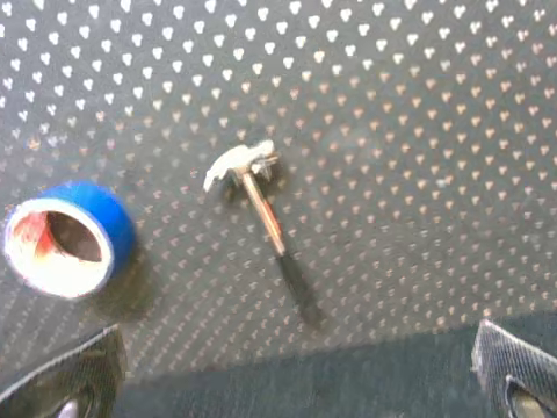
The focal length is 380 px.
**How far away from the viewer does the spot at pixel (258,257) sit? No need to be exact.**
About 38 centimetres from the camera.

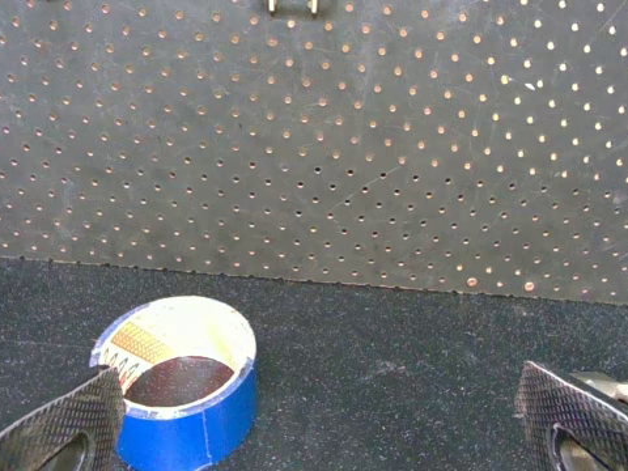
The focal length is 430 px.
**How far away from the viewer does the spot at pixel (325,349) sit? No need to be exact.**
About 31 centimetres from the camera.

